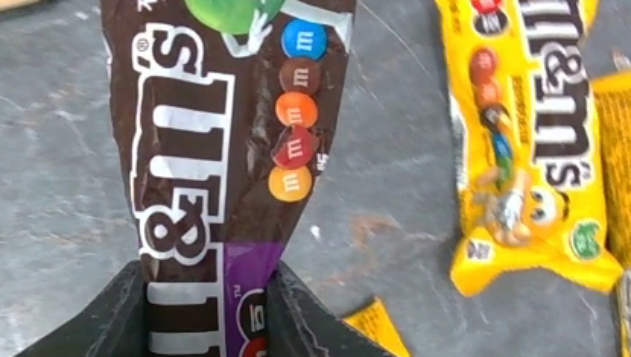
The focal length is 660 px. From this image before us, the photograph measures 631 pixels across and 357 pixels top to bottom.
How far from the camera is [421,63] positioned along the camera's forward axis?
11.27 inches

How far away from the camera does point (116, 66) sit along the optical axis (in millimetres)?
129

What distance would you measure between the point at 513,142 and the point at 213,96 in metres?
0.158

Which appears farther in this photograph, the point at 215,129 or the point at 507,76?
the point at 507,76

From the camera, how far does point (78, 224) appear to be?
0.265 meters

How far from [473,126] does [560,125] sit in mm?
31

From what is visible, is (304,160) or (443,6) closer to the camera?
(304,160)

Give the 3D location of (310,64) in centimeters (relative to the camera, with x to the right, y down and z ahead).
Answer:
(-0.1, -2.3, 13.6)

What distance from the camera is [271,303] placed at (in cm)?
12.2

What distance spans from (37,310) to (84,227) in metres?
0.040

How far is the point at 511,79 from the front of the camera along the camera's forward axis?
0.260m

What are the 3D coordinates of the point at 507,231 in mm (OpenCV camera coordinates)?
(70, 20, 257)

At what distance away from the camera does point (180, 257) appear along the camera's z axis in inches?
5.00

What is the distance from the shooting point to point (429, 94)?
285 mm

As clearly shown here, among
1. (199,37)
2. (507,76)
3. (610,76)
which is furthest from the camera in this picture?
(610,76)

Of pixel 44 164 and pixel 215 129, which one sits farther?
pixel 44 164

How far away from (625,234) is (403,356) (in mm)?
95

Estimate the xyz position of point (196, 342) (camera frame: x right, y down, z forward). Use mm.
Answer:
(-23, 32, 126)

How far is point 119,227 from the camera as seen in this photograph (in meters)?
0.266

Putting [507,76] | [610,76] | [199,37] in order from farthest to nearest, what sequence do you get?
[610,76]
[507,76]
[199,37]

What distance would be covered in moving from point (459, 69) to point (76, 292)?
17.8 cm

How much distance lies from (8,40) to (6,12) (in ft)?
0.038

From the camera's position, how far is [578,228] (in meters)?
0.261
